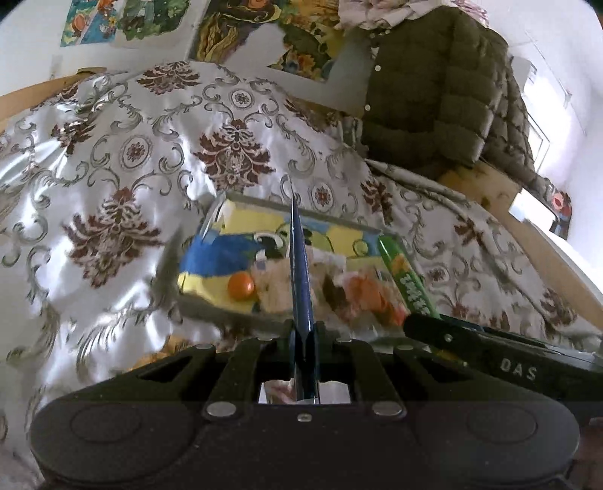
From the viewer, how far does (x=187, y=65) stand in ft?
1.83

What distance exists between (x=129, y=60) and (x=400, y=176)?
989 millimetres

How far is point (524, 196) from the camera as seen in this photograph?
513mm

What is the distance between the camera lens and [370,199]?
0.66m

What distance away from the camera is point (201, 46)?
71.3 cm

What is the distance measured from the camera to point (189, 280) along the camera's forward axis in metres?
0.31

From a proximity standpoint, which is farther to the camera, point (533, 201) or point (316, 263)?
point (533, 201)

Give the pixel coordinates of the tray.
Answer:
(302, 209)

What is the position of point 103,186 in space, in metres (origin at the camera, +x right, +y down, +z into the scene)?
(-0.333, -0.122, 0.367)

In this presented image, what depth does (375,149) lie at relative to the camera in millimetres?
795

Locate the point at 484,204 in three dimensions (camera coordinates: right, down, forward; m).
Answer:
(0.430, -0.132, 0.566)

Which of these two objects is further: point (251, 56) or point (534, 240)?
point (251, 56)

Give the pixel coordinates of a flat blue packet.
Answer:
[300, 271]

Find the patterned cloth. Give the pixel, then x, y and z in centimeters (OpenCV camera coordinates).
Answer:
(124,181), at (-30.0, -13.1, 38.8)

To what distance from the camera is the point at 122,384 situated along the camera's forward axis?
0.06 metres

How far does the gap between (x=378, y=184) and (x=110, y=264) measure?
631mm

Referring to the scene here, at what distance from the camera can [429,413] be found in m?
0.05

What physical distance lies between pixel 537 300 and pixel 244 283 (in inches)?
19.97

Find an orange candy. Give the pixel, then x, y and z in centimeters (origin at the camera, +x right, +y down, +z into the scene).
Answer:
(241, 287), at (-7.9, 3.4, 34.7)

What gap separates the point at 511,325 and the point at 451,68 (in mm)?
657

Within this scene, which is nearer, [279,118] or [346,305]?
[346,305]
